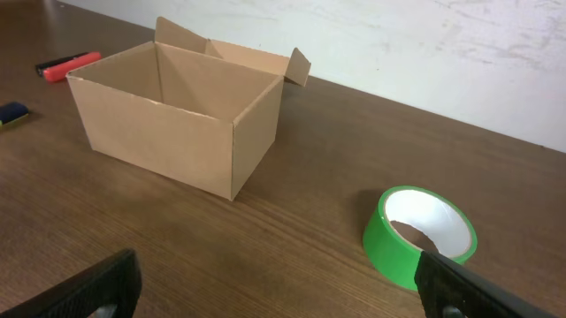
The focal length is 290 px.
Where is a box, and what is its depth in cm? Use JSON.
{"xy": [178, 98], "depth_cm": 43.3}
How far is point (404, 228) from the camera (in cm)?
31.9
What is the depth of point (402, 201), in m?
0.30
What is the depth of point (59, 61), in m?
0.50
